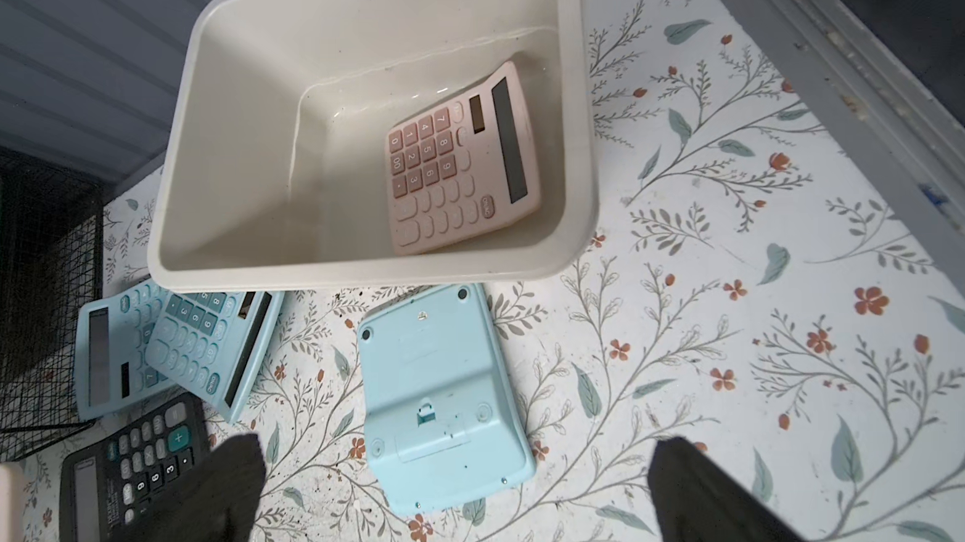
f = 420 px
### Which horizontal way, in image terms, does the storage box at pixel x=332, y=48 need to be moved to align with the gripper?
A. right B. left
A. right

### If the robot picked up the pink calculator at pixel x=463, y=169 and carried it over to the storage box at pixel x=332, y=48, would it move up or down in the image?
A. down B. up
B. up

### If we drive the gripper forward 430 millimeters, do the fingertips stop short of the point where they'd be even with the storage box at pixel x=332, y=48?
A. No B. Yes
A. No

